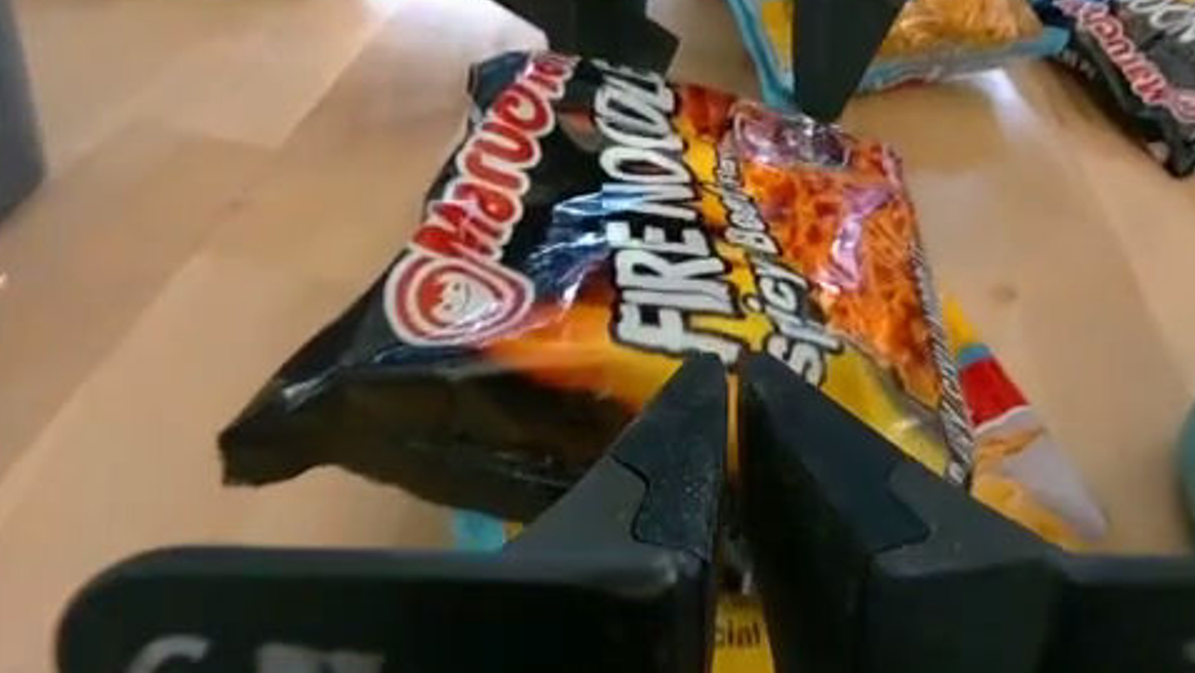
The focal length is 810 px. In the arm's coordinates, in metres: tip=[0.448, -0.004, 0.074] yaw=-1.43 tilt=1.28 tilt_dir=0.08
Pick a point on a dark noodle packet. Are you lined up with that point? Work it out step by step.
Dark noodle packet: pixel (668, 286)
Spot straight below the gripper: (629, 658)
Offset right in the picture ≈ -0.005 m, after correcting for the viewing angle (in raw pixels, the point is right of the landing spot)
Offset up in the picture ≈ 0.027 m
Picture right, in the arm's axes = (cos(yaw), sin(yaw)) = (cos(-1.43), sin(-1.43)) = (0.140, -0.990)
Picture up, in the arm's axes = (-sin(yaw), cos(yaw)) = (0.990, 0.140)
Move = offset right × picture right + offset up × picture up = -0.005 × (0.140, -0.990) + 0.027 × (0.990, 0.140) = (0.026, 0.009) m
New position = tip + move = (0.448, -0.004) + (0.026, 0.009) = (0.474, 0.005) m
Distance to move = √(0.026² + 0.009²) = 0.028 m
Lined up (within 0.02 m)? 0.028 ≥ 0.02, so no
